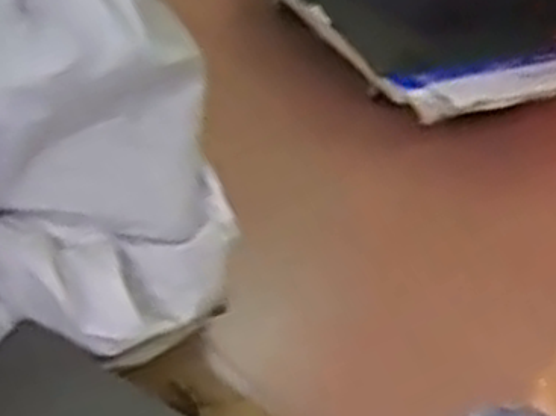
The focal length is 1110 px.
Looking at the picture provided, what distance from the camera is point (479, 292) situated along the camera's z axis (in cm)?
242.3

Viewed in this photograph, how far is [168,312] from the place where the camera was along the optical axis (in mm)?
1528

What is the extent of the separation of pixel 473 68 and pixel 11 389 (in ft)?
3.81

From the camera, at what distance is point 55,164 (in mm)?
1452

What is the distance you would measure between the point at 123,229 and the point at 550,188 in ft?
3.83

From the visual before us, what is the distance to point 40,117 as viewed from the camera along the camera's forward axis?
4.681 feet

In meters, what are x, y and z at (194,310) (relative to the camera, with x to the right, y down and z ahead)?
(-0.117, 0.144, 1.550)

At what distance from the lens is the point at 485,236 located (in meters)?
2.41

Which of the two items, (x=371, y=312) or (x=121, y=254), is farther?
(x=371, y=312)

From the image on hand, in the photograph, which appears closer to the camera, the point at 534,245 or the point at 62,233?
the point at 62,233

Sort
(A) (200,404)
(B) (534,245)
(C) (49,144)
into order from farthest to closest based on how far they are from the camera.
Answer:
1. (B) (534,245)
2. (A) (200,404)
3. (C) (49,144)

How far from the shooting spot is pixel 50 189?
1.47 meters

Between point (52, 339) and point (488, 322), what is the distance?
1247mm

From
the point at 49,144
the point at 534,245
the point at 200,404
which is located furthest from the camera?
the point at 534,245

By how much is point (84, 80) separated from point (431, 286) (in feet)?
3.96

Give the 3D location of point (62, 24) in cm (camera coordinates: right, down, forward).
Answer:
(-29.4, -25.1, 150.1)

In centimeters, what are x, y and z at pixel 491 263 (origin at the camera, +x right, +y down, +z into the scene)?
(45.1, 11.9, 240.7)

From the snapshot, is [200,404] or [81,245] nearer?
[81,245]

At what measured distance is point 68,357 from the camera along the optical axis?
55.61 inches

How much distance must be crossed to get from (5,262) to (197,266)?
270 mm

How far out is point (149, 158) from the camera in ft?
4.97

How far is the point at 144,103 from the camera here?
1508 mm

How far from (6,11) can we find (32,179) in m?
0.27
